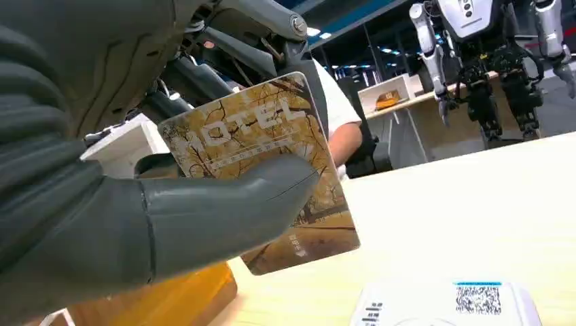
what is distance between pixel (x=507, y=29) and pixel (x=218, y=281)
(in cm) around 199.2 cm
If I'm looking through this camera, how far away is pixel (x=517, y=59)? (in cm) around 157.5 cm
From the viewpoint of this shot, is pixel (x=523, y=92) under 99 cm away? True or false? false
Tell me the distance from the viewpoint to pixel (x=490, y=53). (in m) around 1.667 m
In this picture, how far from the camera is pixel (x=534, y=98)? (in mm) around 1621 mm
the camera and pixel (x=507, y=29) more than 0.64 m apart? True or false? true
